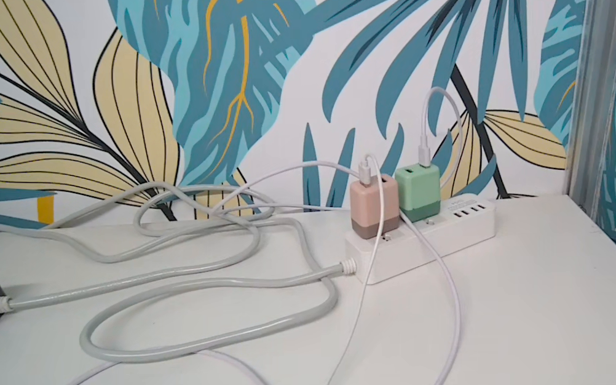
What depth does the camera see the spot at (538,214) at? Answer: The depth is 43.2cm.
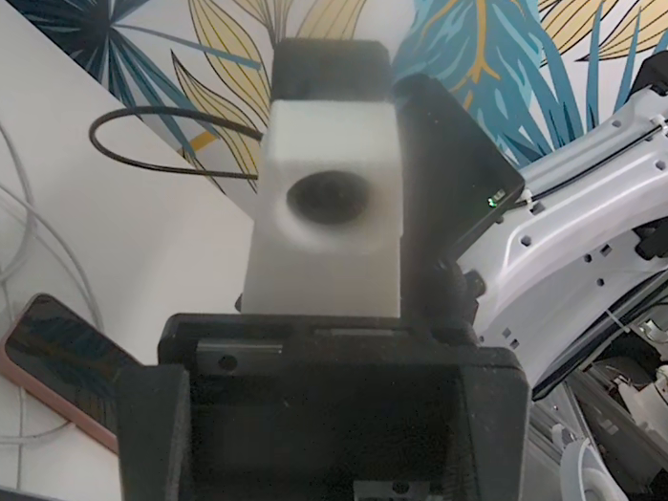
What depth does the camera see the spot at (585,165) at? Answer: The depth is 37.4cm.
